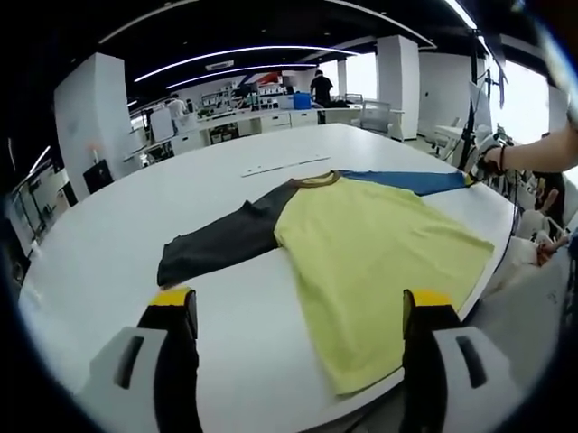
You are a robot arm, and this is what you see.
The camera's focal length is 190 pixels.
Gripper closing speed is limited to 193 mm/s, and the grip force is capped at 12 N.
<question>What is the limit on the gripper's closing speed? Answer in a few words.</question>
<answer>193 mm/s</answer>
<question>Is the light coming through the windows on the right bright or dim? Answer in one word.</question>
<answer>Bright</answer>
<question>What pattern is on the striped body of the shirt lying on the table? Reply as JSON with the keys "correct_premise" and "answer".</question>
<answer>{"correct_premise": false, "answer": "The body of the shirt is not striped; it is a plain yellow-green."}</answer>
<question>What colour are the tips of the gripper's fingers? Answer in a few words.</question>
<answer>Yellow and black</answer>
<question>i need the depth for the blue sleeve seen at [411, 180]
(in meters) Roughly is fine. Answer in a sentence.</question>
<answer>In camera coordinates, the blue sleeve seen at [411, 180] has a depth of 0.45 metres.</answer>
